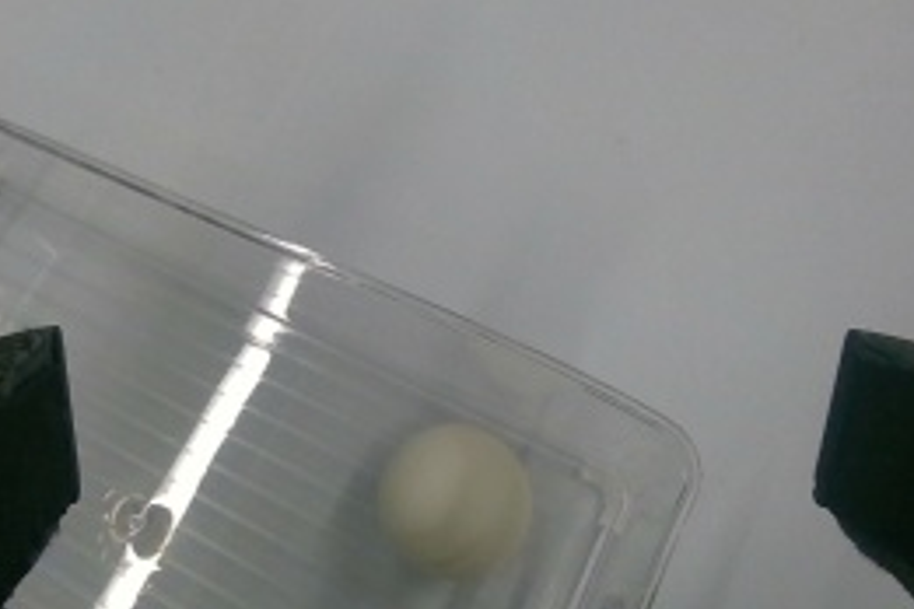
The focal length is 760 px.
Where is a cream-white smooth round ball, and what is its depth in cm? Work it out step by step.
Position in the image: (453, 488)
Endpoints: (379, 500), (530, 500)
Apparent size = 530 − 379 = 151 px
Actual size ≈ 4.2 cm
Depth = focal length × actual size / apparent size = 760 × 4.2 / 151 = 21.1 cm
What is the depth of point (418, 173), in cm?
26.5
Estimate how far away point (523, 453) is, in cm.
23.2
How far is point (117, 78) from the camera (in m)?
0.292
